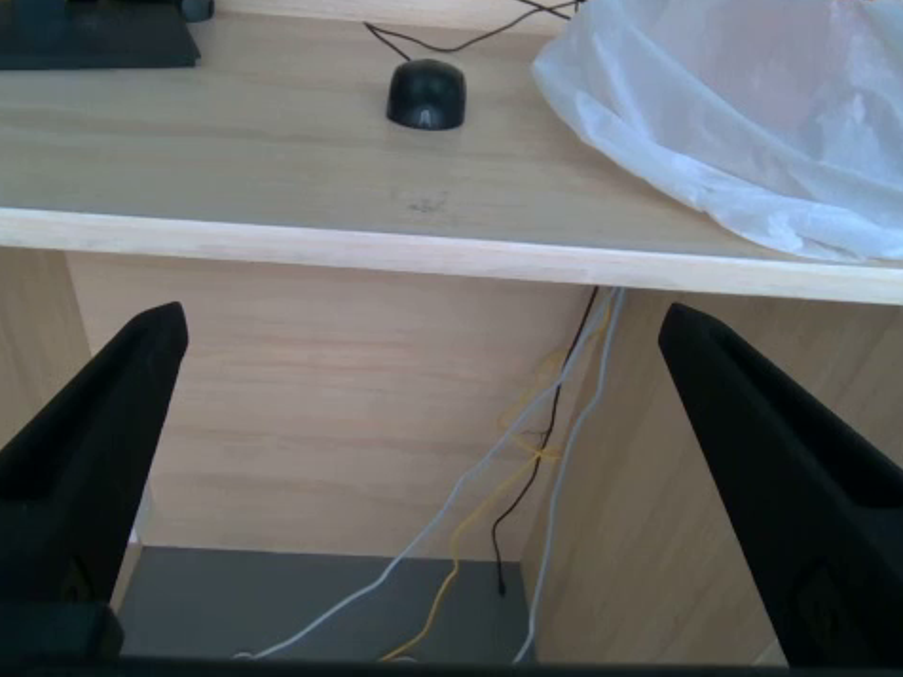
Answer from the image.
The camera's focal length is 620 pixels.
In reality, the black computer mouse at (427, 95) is 0.046 m wide.
